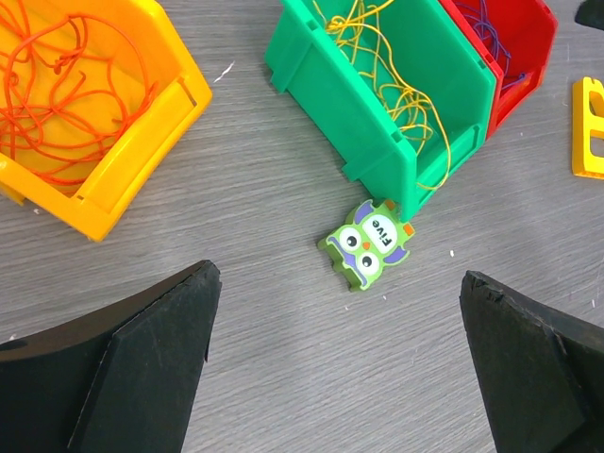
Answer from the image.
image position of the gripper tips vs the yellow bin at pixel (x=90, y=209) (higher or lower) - Lower
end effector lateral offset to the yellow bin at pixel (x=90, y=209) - Left by 134 mm
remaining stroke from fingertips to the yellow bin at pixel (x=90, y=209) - 65 mm
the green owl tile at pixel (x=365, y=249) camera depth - 307 mm
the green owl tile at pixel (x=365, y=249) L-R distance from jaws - Right by 17 mm
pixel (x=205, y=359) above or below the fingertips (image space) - Below
